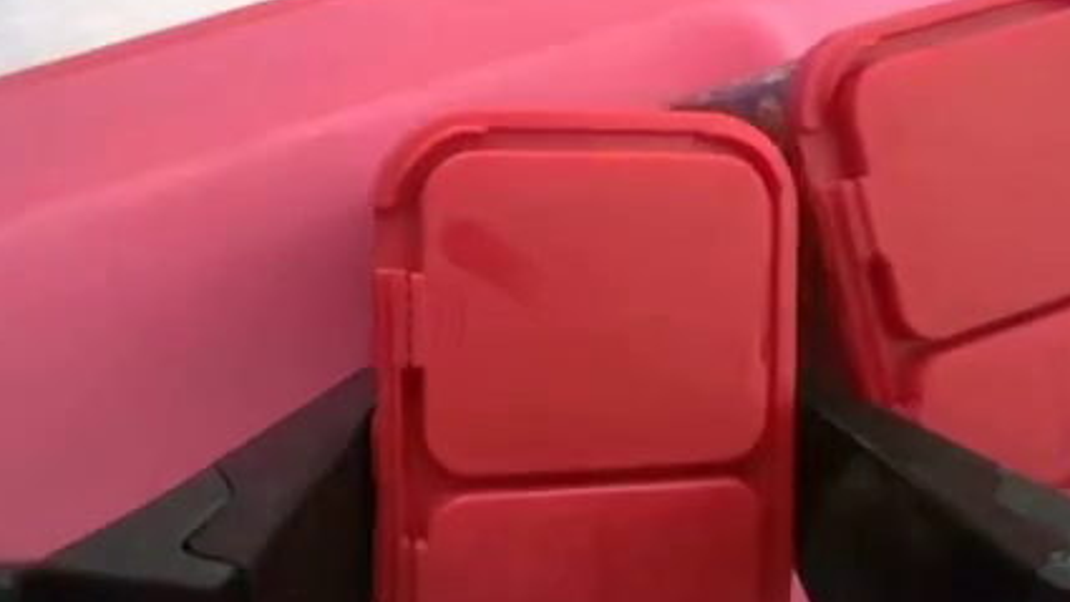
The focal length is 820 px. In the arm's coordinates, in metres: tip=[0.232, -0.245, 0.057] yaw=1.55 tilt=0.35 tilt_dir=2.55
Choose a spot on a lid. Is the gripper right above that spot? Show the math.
Lid: at (975, 132)
Where the gripper would land: (589, 406)
Gap right in the picture ≈ 0.046 m
Gap up in the picture ≈ 0.036 m
Picture right, in the arm's axes = (cos(yaw), sin(yaw)) = (cos(1.55), sin(1.55)) = (0.021, 1.000)
Picture up, in the arm's axes = (-sin(yaw), cos(yaw)) = (-1.000, 0.021)
Move = gap right × picture right + gap up × picture up = 0.046 × (0.021, 1.000) + 0.036 × (-1.000, 0.021) = (-0.035, 0.047) m
New position = tip + move = (0.232, -0.245) + (-0.035, 0.047) = (0.197, -0.198) m
Distance to move = √((-0.035)² + 0.047²) = 0.059 m
Lined up (within 0.02 m)? 0.059 ≥ 0.02, so no
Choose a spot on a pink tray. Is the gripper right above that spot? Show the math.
Pink tray: at (36, 280)
Where the gripper would land: (589, 406)
Gap right in the picture ≈ -0.097 m
Gap up in the picture ≈ 0.012 m
Picture right, in the arm's axes = (cos(yaw), sin(yaw)) = (cos(1.55), sin(1.55)) = (0.021, 1.000)
Picture up, in the arm's axes = (-sin(yaw), cos(yaw)) = (-1.000, 0.021)
Move = gap right × picture right + gap up × picture up = -0.097 × (0.021, 1.000) + 0.012 × (-1.000, 0.021) = (-0.014, -0.097) m
New position = tip + move = (0.232, -0.245) + (-0.014, -0.097) = (0.218, -0.342) m
Distance to move = √((-0.014)² + (-0.097)²) = 0.098 m
Lined up (within 0.02 m)? 0.098 ≥ 0.02, so no
